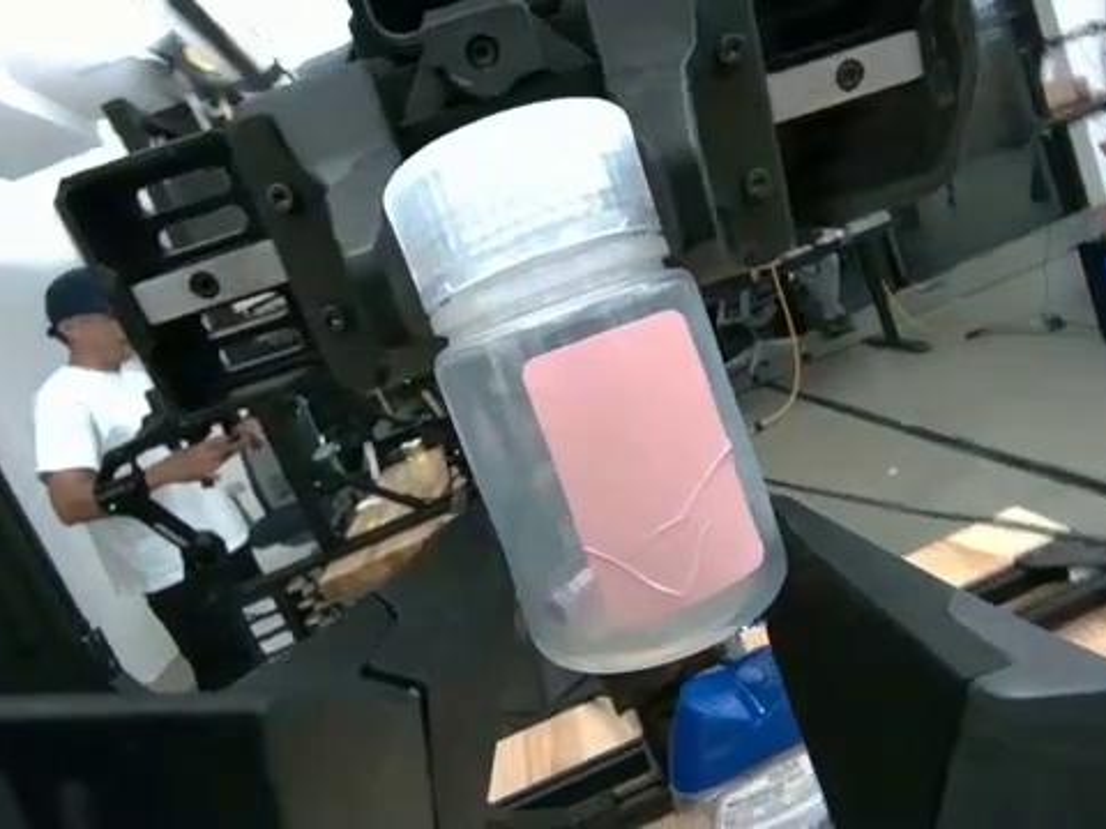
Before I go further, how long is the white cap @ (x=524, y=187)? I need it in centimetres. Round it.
~3 cm
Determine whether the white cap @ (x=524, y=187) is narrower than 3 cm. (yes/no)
yes
